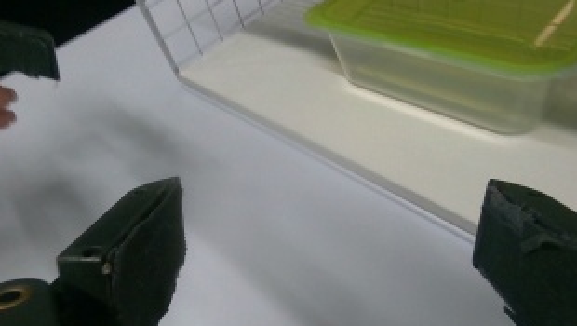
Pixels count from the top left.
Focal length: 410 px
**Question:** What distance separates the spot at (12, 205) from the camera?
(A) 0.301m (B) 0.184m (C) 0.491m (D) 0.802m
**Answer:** A

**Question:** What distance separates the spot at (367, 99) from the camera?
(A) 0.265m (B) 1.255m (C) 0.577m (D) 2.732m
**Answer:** A

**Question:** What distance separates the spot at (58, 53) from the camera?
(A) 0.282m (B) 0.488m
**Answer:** B

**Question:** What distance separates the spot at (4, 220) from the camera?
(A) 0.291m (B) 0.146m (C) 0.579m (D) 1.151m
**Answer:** A

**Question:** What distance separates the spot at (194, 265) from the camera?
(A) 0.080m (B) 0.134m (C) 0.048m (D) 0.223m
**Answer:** D

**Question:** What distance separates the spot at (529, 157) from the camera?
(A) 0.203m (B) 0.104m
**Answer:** A

